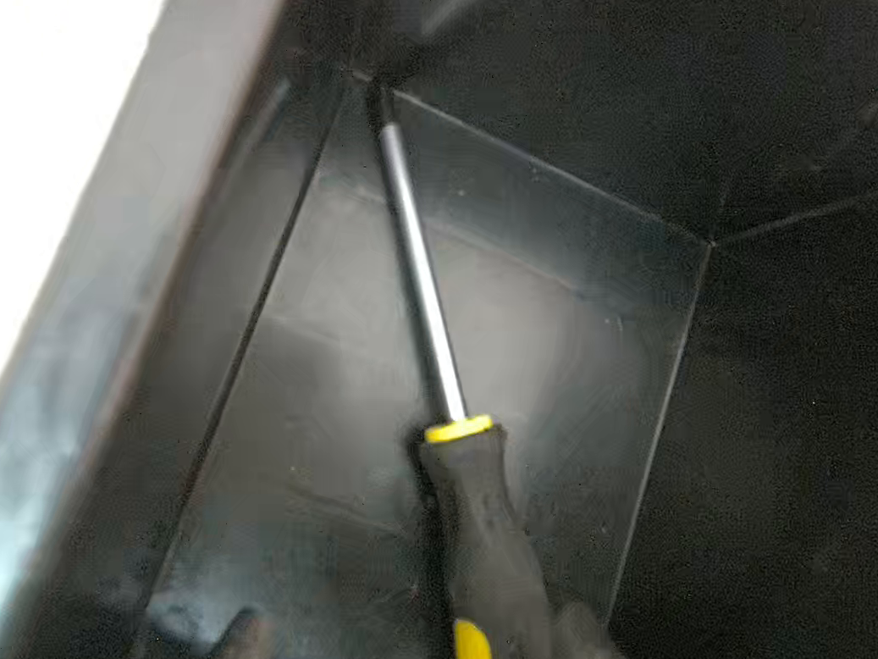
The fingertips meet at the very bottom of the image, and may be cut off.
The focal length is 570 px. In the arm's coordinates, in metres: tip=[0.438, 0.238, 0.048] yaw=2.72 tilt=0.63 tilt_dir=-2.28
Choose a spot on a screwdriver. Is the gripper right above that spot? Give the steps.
Screwdriver: at (474, 519)
Going straight down, the gripper lands at: (397, 586)
Offset right in the image ≈ 0.016 m
Offset up in the image ≈ 0.014 m
Image right, in the arm's axes = (cos(yaw), sin(yaw)) = (cos(2.72), sin(2.72)) = (-0.912, 0.409)
Image up, in the arm's axes = (-sin(yaw), cos(yaw)) = (-0.409, -0.912)
Move = offset right × image right + offset up × image up = 0.016 × (-0.912, 0.409) + 0.014 × (-0.409, -0.912) = (-0.020, -0.006) m
New position = tip + move = (0.438, 0.238) + (-0.020, -0.006) = (0.418, 0.232) m
Length of the move = √((-0.020)² + (-0.006)²) = 0.021 m
Lined up (within 0.02 m)? 0.021 ≥ 0.02, so no
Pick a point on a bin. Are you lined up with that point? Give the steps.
Bin: at (868, 125)
Going straight down, the gripper lands at: (397, 586)
Offset right in the image ≈ 0.061 m
Offset up in the image ≈ 0.076 m
Image right, in the arm's axes = (cos(yaw), sin(yaw)) = (cos(2.72), sin(2.72)) = (-0.912, 0.409)
Image up, in the arm's axes = (-sin(yaw), cos(yaw)) = (-0.409, -0.912)
Move = offset right × image right + offset up × image up = 0.061 × (-0.912, 0.409) + 0.076 × (-0.409, -0.912) = (-0.087, -0.044) m
New position = tip + move = (0.438, 0.238) + (-0.087, -0.044) = (0.351, 0.194) m
Length of the move = √((-0.087)² + (-0.044)²) = 0.097 m
Lined up (within 0.02 m)? 0.097 ≥ 0.02, so no
